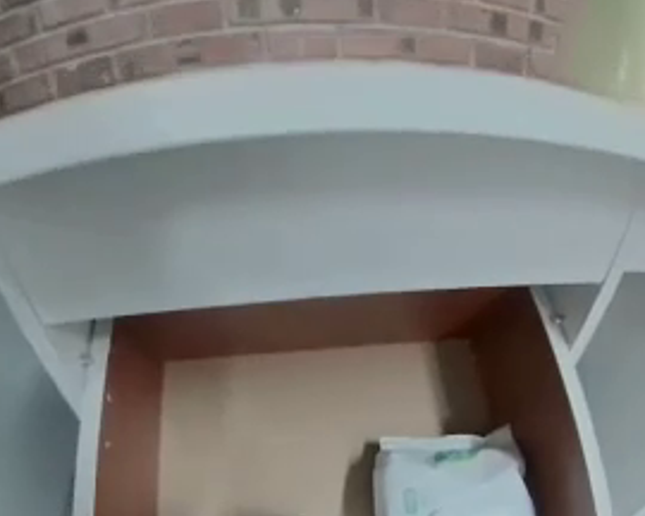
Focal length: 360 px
Input: Tell me the distance between the camera and the open drawer at (125, 447).
Output: 0.173 meters
Input: Tell me the distance between the camera and the white wipes pack at (462, 500).
Output: 0.189 meters
Input: Tell me the distance between the camera and the white table at (309, 118).
Output: 0.075 meters
Input: Tell me the distance between the camera and the surface at (349, 459).
Output: 0.245 meters
